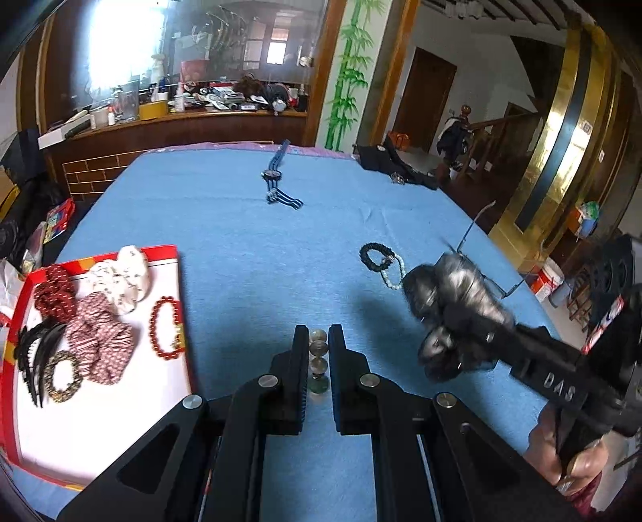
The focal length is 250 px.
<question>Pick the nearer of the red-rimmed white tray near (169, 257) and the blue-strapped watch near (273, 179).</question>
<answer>the red-rimmed white tray</answer>
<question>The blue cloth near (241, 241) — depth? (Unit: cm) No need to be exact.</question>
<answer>34 cm</answer>
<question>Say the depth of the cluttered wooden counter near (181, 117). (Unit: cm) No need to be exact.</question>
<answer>60 cm</answer>
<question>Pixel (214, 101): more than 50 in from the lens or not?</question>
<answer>no</answer>
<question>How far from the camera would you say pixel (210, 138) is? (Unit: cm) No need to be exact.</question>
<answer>69 cm</answer>
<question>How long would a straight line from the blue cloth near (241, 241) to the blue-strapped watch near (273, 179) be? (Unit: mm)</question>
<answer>204 mm</answer>
